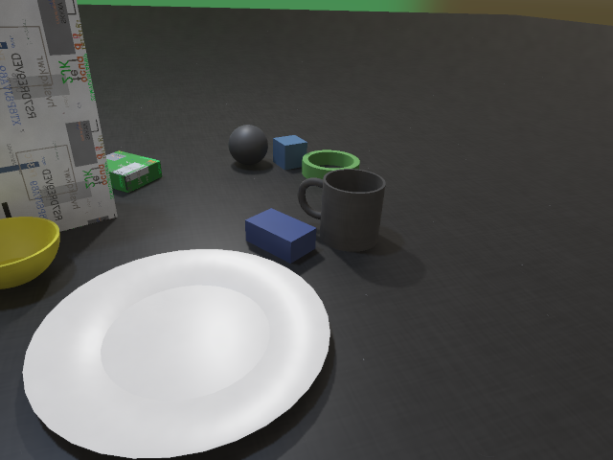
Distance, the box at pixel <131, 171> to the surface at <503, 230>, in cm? That's roughly 52.8cm.
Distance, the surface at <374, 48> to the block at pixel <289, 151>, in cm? That's roughly 167.7cm.
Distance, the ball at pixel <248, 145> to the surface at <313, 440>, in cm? That's roughly 50.7cm.
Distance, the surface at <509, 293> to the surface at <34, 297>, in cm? That's roughly 48.1cm.
